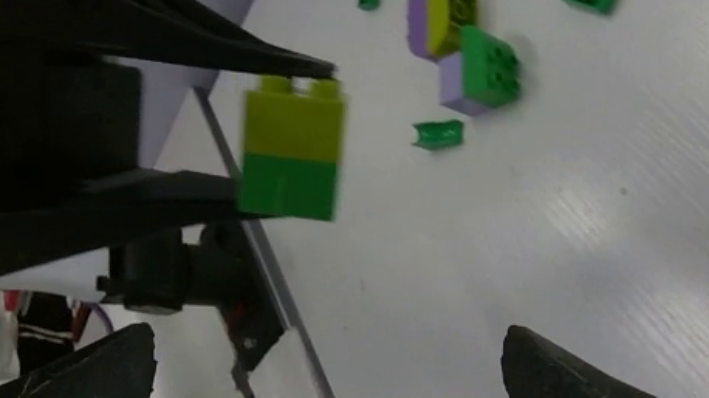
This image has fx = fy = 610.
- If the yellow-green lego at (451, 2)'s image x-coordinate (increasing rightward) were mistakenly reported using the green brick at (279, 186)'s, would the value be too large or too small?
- too small
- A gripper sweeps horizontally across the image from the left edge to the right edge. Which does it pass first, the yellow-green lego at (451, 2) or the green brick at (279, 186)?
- the green brick
